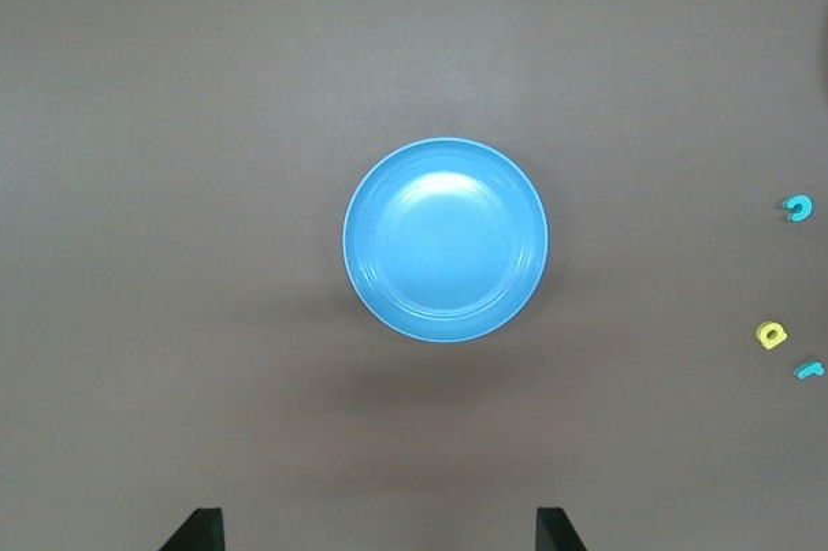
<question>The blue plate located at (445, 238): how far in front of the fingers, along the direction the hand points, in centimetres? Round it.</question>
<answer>37</answer>
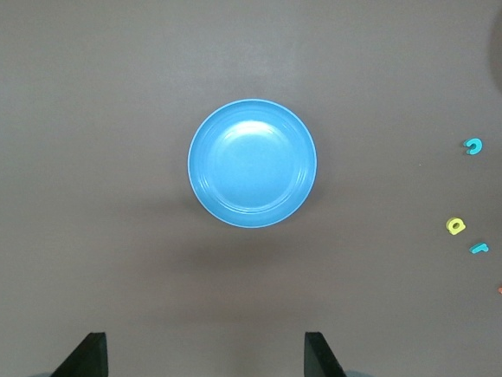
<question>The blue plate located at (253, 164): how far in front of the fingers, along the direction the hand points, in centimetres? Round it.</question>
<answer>38</answer>
